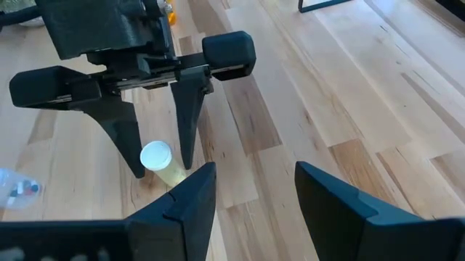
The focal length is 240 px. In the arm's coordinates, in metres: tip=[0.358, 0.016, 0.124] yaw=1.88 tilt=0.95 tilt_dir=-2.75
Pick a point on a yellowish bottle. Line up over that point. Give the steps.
Yellowish bottle: pixel (157, 159)
Where the gripper would land: (262, 229)
Offset right in the picture ≈ -0.085 m
Offset up in the picture ≈ 0.044 m
Picture right, in the arm's axes = (cos(yaw), sin(yaw)) = (cos(1.88), sin(1.88)) = (-0.304, 0.953)
Picture up, in the arm's axes = (-sin(yaw), cos(yaw)) = (-0.953, -0.304)
Move = offset right × picture right + offset up × picture up = -0.085 × (-0.304, 0.953) + 0.044 × (-0.953, -0.304) = (-0.016, -0.094) m
New position = tip + move = (0.358, 0.016) + (-0.016, -0.094) = (0.342, -0.078) m
Distance to move = √((-0.016)² + (-0.094)²) = 0.095 m
Already lined up (within 0.02 m)? 0.095 ≥ 0.02, so no
